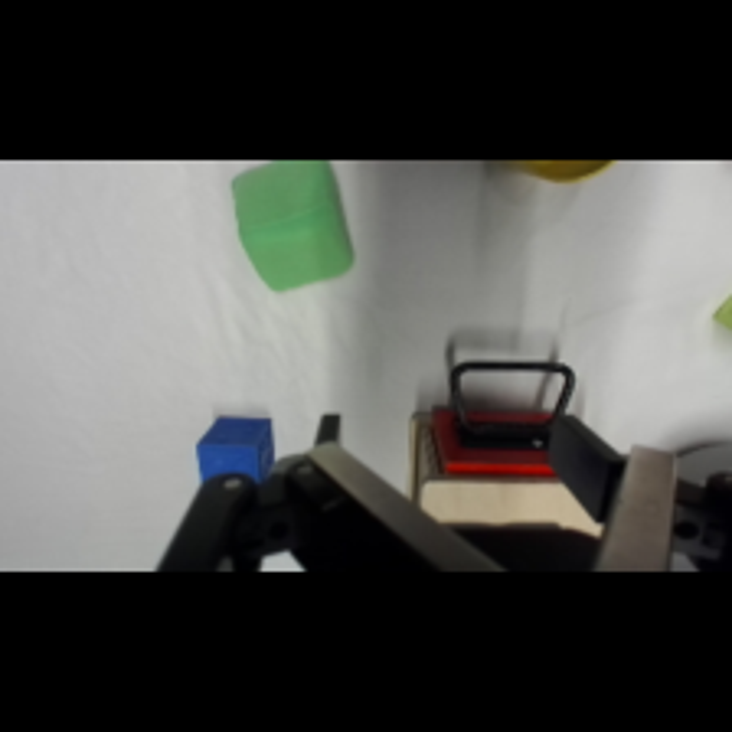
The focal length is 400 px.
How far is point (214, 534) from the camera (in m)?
0.084
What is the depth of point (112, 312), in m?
0.376
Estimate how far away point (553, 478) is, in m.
0.322
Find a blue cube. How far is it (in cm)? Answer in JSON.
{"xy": [233, 449], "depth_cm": 36.8}
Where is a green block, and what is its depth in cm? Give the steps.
Position in the image: (292, 223)
Edge pixels: (239, 236), (340, 211)
Size in the image = √((340 - 239)² + (236 - 211)²) = 104 px
True size ≈ 8.0 cm
Depth = focal length × true size / size in the image = 400 × 8.0 / 104 = 30.8 cm
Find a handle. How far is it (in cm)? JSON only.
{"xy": [511, 400], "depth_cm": 39.6}
